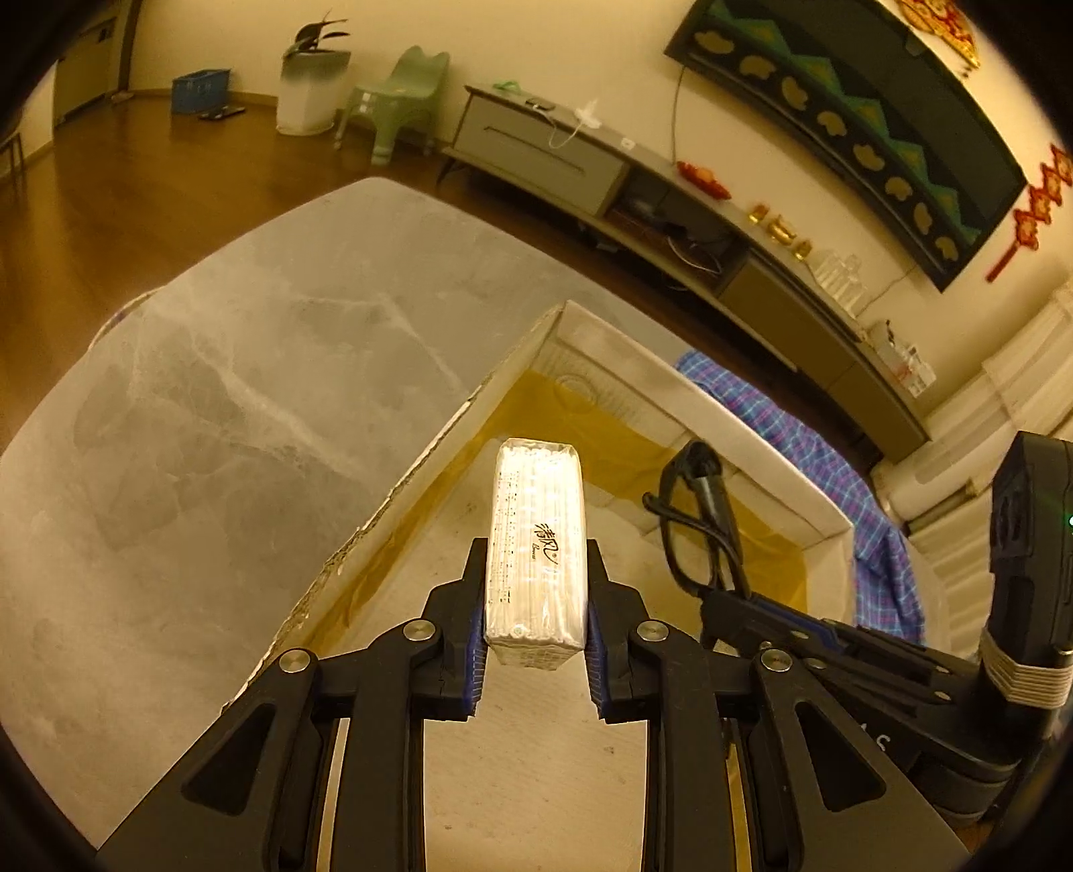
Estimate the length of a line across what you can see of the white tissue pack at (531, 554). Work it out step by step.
True span ≈ 2.3 cm
Edges: (487, 554), (587, 554)
Apparent span = 587 − 487 = 100 px
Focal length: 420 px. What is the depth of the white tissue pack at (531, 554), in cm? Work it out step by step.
Depth = focal length × true span / apparent span = 420 × 2.3 / 100 = 9.7 cm
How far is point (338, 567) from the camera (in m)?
0.090
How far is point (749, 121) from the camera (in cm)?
99.9
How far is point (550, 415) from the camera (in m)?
0.241
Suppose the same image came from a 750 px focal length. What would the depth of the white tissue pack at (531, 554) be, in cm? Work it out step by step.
Depth = focal length × true span / apparent span = 750 × 2.3 / 100 = 17.2 cm
